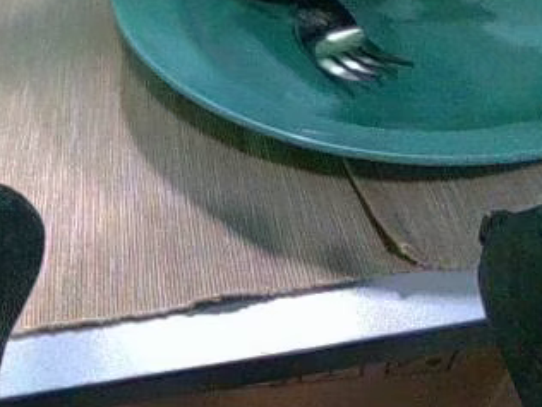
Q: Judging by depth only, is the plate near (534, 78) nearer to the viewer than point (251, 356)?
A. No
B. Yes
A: A
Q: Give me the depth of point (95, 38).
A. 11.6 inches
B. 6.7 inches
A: A
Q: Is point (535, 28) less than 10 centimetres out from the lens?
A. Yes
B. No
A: B
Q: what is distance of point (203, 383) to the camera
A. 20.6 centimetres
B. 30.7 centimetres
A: A
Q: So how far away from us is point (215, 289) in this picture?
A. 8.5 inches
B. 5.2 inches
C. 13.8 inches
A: A
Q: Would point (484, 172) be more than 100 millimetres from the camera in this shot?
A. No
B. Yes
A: B
